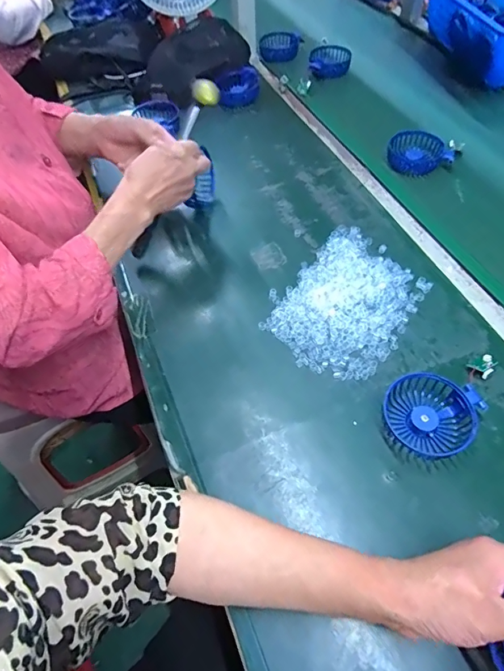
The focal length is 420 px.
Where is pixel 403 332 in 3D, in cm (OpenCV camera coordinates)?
(18.5, -0.3, 51.6)

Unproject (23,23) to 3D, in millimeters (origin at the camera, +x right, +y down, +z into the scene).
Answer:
(-596, -816, 1103)

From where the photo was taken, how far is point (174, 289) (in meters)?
0.627

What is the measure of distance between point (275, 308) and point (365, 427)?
18.6cm

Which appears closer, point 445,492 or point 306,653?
point 306,653

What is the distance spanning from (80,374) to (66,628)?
43.1 centimetres

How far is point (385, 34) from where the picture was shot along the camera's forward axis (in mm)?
1013

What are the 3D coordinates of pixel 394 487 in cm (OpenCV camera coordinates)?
(14.2, 15.2, 42.1)

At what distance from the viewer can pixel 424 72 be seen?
2.937 feet

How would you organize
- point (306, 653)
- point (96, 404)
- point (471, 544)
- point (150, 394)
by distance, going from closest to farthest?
point (471, 544) → point (306, 653) → point (150, 394) → point (96, 404)

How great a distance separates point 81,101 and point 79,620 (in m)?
0.961

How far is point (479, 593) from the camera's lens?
28.8 cm

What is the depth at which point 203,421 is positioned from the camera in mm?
474

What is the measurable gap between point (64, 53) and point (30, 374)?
29.36 inches

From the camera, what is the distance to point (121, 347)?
26.47 inches

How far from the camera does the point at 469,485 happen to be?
1.387 ft

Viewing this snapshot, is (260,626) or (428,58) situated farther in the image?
(428,58)

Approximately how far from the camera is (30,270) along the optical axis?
17.83 inches

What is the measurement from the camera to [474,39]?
0.842 m

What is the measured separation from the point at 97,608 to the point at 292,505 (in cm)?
19.7

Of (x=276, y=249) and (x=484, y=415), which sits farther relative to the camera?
(x=276, y=249)

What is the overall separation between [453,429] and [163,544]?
0.310 meters

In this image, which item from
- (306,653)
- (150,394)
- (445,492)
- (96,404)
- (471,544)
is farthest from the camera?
(96,404)
